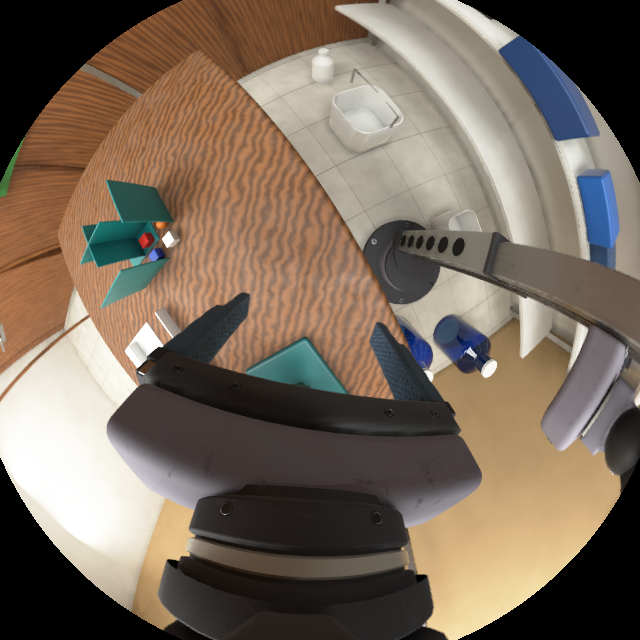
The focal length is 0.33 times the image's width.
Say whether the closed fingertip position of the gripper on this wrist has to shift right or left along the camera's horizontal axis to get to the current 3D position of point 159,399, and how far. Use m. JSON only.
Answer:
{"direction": "left", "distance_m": 0.042}

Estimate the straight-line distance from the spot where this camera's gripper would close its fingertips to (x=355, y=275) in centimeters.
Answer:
15.9

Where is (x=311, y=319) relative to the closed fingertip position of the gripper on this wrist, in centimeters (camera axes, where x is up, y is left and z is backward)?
(-0.1, 0.7, -15.4)

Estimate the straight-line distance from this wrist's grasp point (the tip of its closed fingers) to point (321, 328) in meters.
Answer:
0.16

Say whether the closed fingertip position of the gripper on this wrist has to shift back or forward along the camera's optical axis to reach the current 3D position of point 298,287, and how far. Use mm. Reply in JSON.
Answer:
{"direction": "forward", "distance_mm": 132}

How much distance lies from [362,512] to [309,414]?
0.124 feet

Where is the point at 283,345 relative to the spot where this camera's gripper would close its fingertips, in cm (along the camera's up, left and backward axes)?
(-4.8, 5.9, -17.2)

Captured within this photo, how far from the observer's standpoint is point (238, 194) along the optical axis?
278mm

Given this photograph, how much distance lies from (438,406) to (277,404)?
7.2 centimetres

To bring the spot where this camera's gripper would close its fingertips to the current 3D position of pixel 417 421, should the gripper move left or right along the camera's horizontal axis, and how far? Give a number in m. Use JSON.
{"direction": "right", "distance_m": 0.047}

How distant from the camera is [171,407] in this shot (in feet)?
0.16

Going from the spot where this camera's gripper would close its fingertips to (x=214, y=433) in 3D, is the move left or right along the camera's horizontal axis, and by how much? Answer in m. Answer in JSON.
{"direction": "left", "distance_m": 0.021}

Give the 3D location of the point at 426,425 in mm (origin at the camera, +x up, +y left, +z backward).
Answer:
(-42, -42, -68)

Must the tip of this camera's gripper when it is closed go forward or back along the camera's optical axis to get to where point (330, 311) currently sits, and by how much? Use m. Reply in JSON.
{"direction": "forward", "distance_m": 0.149}

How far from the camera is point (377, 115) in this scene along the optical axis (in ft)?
2.40

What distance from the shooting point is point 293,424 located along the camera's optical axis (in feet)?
0.20

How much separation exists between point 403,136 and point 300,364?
1316 mm

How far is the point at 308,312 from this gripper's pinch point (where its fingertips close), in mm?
150

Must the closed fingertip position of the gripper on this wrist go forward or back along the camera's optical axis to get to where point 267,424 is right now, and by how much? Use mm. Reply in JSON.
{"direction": "back", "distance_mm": 152}

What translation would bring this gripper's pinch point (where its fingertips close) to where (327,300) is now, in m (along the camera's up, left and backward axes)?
(0.031, -0.021, -0.141)
